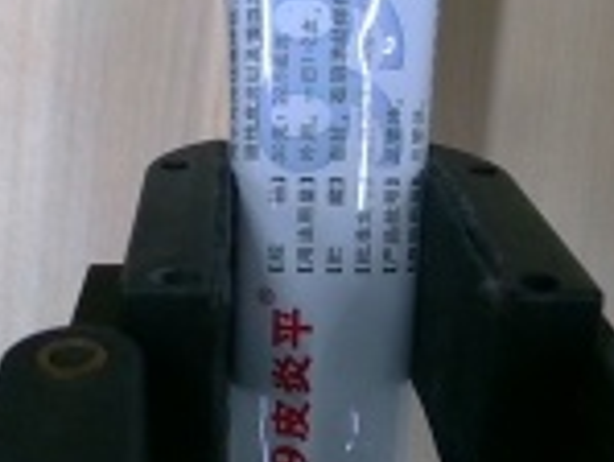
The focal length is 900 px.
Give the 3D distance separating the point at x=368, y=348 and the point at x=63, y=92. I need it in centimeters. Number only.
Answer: 9.5
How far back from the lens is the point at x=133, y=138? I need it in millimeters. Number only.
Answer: 167
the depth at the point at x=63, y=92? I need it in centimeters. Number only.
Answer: 16.5
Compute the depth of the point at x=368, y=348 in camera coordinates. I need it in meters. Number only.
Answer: 0.096
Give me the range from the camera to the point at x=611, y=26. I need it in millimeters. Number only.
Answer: 170
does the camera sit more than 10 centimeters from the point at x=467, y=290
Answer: nope
